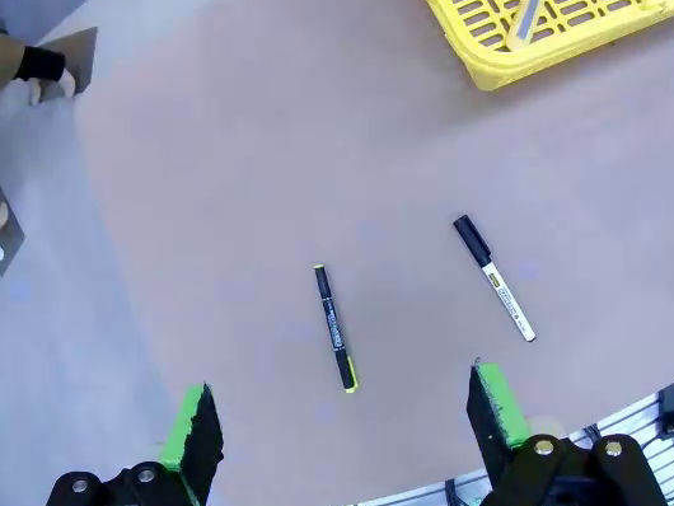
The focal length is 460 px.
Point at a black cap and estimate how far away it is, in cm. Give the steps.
Position in the image: (474, 243)
Opposite edges: (459, 217), (488, 262)
Size in pixels = √((488 - 459)² + (262 - 217)²) = 54 px
True size ≈ 5.0 cm
Distance from the camera = focal length · true size / size in pixels = 460 · 5.0 / 54 = 42.6 cm
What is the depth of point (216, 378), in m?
0.498
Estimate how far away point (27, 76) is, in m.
1.465
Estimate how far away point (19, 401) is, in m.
1.825
